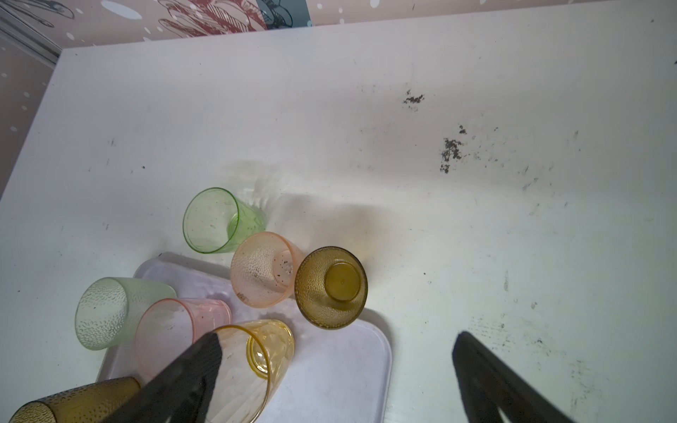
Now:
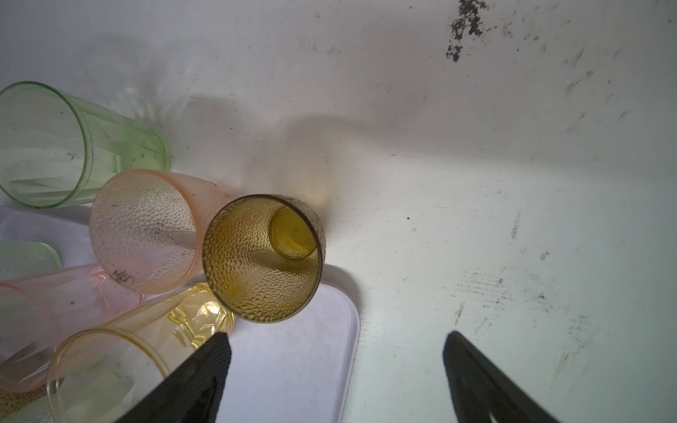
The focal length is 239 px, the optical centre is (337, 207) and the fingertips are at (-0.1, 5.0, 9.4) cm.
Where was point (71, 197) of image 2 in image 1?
[222, 248]
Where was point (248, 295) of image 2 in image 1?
[313, 314]
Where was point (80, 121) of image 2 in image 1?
[238, 207]
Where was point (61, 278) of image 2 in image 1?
[196, 301]
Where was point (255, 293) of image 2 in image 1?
[320, 315]
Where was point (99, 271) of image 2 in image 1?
[212, 302]
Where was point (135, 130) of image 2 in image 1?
[254, 212]
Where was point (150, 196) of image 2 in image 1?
[257, 251]
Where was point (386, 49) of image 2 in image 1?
[402, 167]
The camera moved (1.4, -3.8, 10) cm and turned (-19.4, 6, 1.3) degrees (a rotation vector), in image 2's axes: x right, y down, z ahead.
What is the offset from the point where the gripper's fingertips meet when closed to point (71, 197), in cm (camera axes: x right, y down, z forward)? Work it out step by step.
Same point in image 1: (222, 248)
Lens distortion: small
Corrected for the turn = (222, 248) rotated by (19.4, -6, -1.3) degrees = (190, 169)
Disparity in x = 190 - 71 = 119 px
Pixels from centre = 190 - 337 = -147 px
Depth = (focal length × move right - pixels from centre × move ahead) / disparity = (239 × 1.4 - (-147) × 10) / 119 = (334.6 - (-1470)) / 119 = 1804.6 / 119 = 15.2 cm
Right of the camera ≈ -17.1 cm
Down from the camera ≈ -0.6 cm
Offset = (right, down, depth) - fingertips = (-17.1, -0.6, 15.2) - (-0.1, 5.0, 9.4) = (-17.0, -5.6, 5.8) cm
Between the fingers? no
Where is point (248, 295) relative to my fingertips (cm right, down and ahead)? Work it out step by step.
Same point in image 1: (313, 314)
Lens distortion: small
Corrected for the turn = (313, 314) rotated by (19.4, -6, -1.3) degrees = (292, 228)
Disparity in y = 228 - 295 = -67 px
Pixels from centre = 228 - 207 = 21 px
Depth = (focal length × move down - pixels from centre × move ahead) / disparity = (239 × (-3.8) - 21 × 10) / (-67) = (-908.2 - 210) / (-67) = -1118.2 / (-67) = 16.7 cm
Right of the camera ≈ -6.3 cm
Down from the camera ≈ 5.8 cm
Offset = (right, down, depth) - fingertips = (-6.3, 5.8, 16.7) - (-0.1, 5.0, 9.4) = (-6.2, 0.8, 7.3) cm
Between the fingers? no
